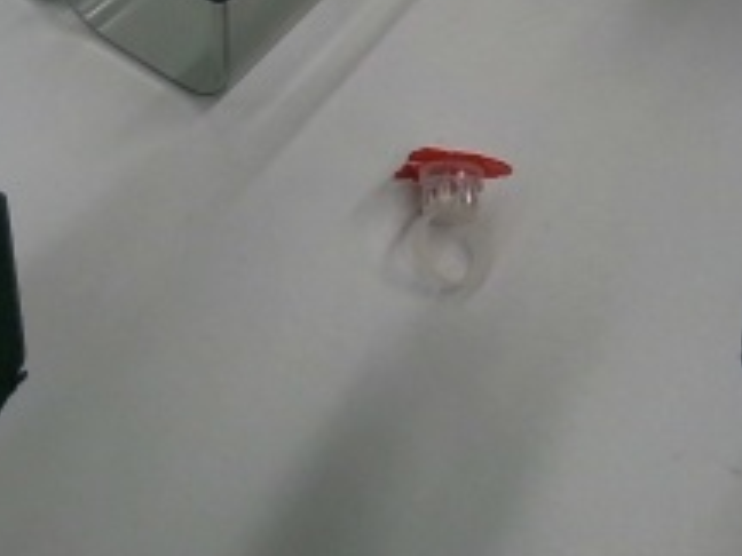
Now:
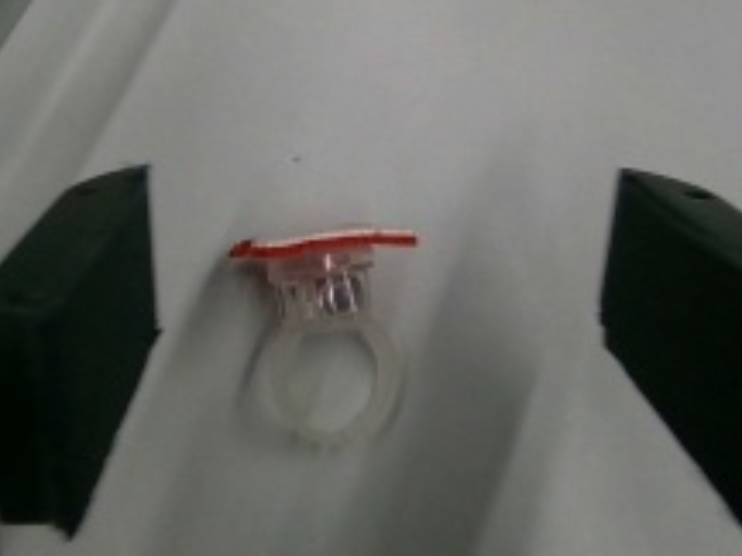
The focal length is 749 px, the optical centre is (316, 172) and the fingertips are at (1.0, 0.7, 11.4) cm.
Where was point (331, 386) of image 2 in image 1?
[445, 261]
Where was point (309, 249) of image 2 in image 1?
[452, 160]
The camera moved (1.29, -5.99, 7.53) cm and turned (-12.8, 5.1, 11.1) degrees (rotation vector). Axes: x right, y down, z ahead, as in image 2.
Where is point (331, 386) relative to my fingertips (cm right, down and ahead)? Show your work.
In image 1: (445, 261)
Lens distortion: small
Corrected for the turn = (445, 261) rotated by (12.8, -5.1, -11.1) degrees = (376, 74)
Disparity in y = 74 - 386 = -312 px
Pixels from centre = 74 - 172 = -98 px
Depth = (focal length · move down - pixels from centre · move ahead) / disparity = (749 · (-5.99) - (-98) · 7.53) / (-312) = (-4486.51 - (-737.94)) / (-312) = -3748.57 / (-312) = 12.0 cm
Right of the camera = (x - centre x) · depth / focal length = (331 - 316) · 12.0 / 749 = 0.2 cm
Down from the camera = (y - centre y) · depth / focal length = (386 - 172) · 12.0 / 749 = 3.4 cm
From the fingertips = (right, down, depth) - fingertips = (0.2, 3.4, 12.0) - (1.0, 0.7, 11.4) = (-0.8, 2.7, 0.6) cm
Would the fingertips close on that exact spot? no
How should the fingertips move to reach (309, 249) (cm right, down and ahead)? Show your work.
In image 1: (452, 160)
Lens distortion: small
Corrected for the turn = (452, 160) rotated by (12.8, -5.1, -11.1) degrees = (366, -29)
Disparity in y = -29 - 249 = -278 px
Pixels from centre = -29 - 172 = -201 px
Depth = (focal length · move down - pixels from centre · move ahead) / disparity = (749 · (-5.99) - (-201) · 7.53) / (-278) = (-4486.51 - (-1513.53)) / (-278) = -2972.98 / (-278) = 10.7 cm
Right of the camera = (x - centre x) · depth / focal length = (309 - 316) · 10.7 / 749 = -0.1 cm
Down from the camera = (y - centre y) · depth / focal length = (249 - 172) · 10.7 / 749 = 1.1 cm
From the fingertips = (right, down, depth) - fingertips = (-0.1, 1.1, 10.7) - (1.0, 0.7, 11.4) = (-1.1, 0.4, -0.7) cm
Would the fingertips close on that exact spot? yes
